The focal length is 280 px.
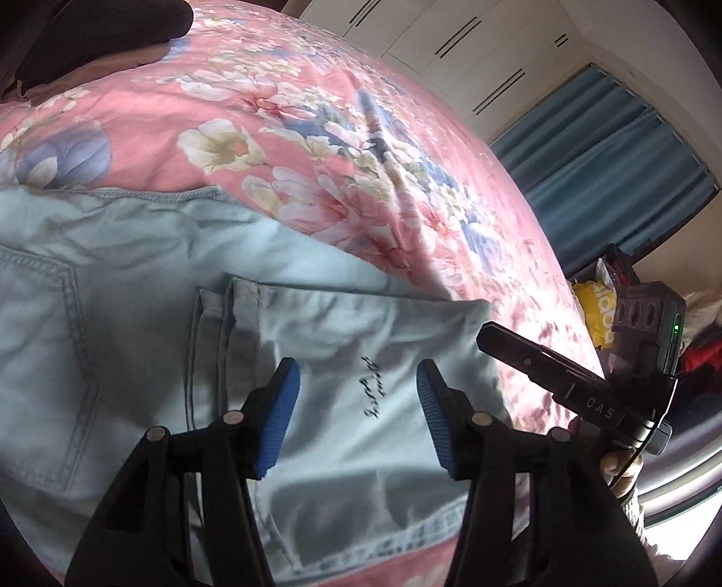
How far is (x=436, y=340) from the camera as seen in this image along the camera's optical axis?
0.620 ft

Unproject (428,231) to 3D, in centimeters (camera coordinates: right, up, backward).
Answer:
(7.1, 6.8, -28.8)

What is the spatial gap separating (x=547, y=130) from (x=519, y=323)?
8.997 ft

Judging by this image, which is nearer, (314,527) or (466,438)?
(466,438)

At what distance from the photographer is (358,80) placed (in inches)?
16.35

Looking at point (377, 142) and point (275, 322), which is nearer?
point (275, 322)

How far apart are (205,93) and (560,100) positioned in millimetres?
3134

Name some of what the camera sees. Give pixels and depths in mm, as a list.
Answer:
- light blue denim pants [316, 343]: 142 mm
- pink flowered bedspread [280, 149]: 213 mm
- small dark handwritten embroidery [372, 389]: 143 mm

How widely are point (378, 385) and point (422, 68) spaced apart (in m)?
2.671

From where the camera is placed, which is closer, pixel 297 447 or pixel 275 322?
pixel 297 447

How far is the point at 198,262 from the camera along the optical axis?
4.75 inches

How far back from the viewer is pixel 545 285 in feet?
1.727

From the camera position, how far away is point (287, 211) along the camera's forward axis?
183 mm

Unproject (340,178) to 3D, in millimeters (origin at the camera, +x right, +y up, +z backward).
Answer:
(-21, 111, -247)

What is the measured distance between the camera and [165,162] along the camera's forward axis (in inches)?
5.31

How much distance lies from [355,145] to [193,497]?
35.3 centimetres

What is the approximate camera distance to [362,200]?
9.77 inches

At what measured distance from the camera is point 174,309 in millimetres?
104
